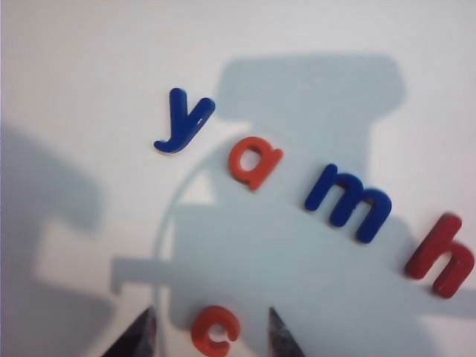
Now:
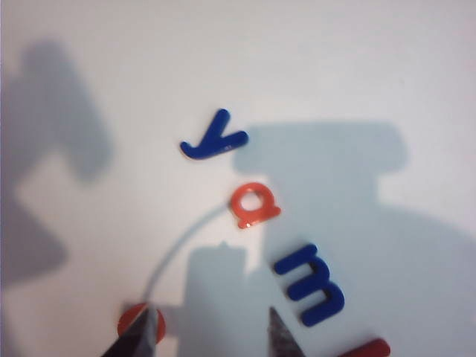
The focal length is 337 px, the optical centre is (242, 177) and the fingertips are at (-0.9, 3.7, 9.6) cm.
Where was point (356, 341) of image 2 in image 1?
[422, 230]
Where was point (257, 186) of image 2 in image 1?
[249, 140]
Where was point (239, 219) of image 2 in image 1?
[248, 183]
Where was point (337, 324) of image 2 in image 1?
[396, 223]
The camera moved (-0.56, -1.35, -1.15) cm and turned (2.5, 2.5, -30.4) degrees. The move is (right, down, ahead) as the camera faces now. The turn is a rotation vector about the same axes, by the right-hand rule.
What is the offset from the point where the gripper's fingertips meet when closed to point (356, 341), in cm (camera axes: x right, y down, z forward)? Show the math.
In image 1: (422, 230)
Lens distortion: small
With the camera's turn undone = (422, 230) rotated by (-2.5, -2.5, 30.4) degrees = (352, 323)
Disparity in y = 323 - 341 = -18 px
Pixels from centre = 323 - 177 = 146 px
Depth = (focal length × move down - pixels from centre × move ahead) / disparity = (337 × (-1.35) - 146 × (-1.15)) / (-18) = (-454.95 - (-167.9)) / (-18) = -287.05 / (-18) = 15.9 cm
Right of the camera = (x - centre x) × depth / focal length = (356 - 242) × 15.9 / 337 = 5.4 cm
Down from the camera = (y - centre y) × depth / focal length = (341 - 177) × 15.9 / 337 = 7.7 cm
Offset = (right, down, depth) - fingertips = (5.4, 7.7, 15.9) - (-0.9, 3.7, 9.6) = (6.3, 4.0, 6.3) cm
Between the fingers? no
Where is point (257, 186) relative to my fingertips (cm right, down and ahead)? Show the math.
In image 1: (249, 140)
Lens distortion: small
With the camera's turn undone = (249, 140) rotated by (-2.5, -2.5, 30.4) degrees = (249, 159)
Disparity in y = 159 - 186 = -27 px
Pixels from centre = 159 - 177 = -18 px
Depth = (focal length × move down - pixels from centre × move ahead) / disparity = (337 × (-1.35) - (-18) × (-1.15)) / (-27) = (-454.95 - 20.7) / (-27) = -475.65 / (-27) = 17.6 cm
Right of the camera = (x - centre x) × depth / focal length = (257 - 242) × 17.6 / 337 = 0.8 cm
Down from the camera = (y - centre y) × depth / focal length = (186 - 177) × 17.6 / 337 = 0.5 cm
Offset = (right, down, depth) - fingertips = (0.8, 0.5, 17.6) - (-0.9, 3.7, 9.6) = (1.7, -3.2, 8.0) cm
Between the fingers? no
